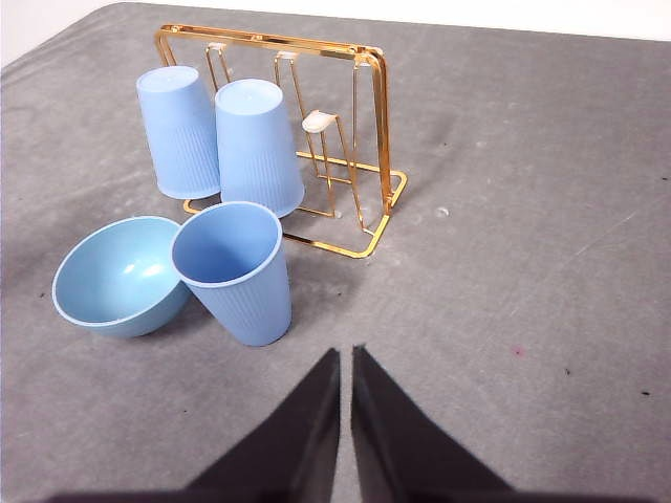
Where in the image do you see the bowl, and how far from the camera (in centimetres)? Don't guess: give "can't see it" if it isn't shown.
(118, 275), 45 cm
